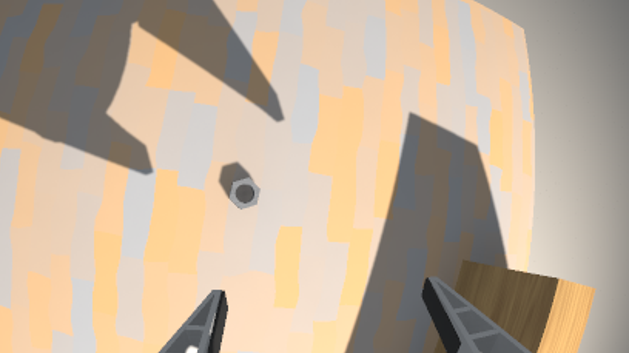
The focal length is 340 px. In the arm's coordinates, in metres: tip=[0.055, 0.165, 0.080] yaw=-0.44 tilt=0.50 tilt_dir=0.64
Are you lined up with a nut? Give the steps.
Nut: pixel (253, 188)
Going straight down, the gripper lands at: (289, 266)
Gap right in the picture ≈ -0.016 m
Gap up in the picture ≈ 0.039 m
Picture right, in the arm's axes = (cos(yaw), sin(yaw)) = (cos(-0.44), sin(-0.44)) = (0.905, -0.426)
Picture up, in the arm's axes = (-sin(yaw), cos(yaw)) = (0.426, 0.905)
Move = gap right * picture right + gap up * picture up = -0.016 * (0.905, -0.426) + 0.039 * (0.426, 0.905) = (0.002, 0.042) m
Target = tip + move = (0.055, 0.165) + (0.002, 0.042) = (0.057, 0.207) m
Length of the move = sqrt(0.002^2 + 0.042^2) = 0.042 m
Lined up (within 0.02 m)? 0.042 >= 0.02, so no
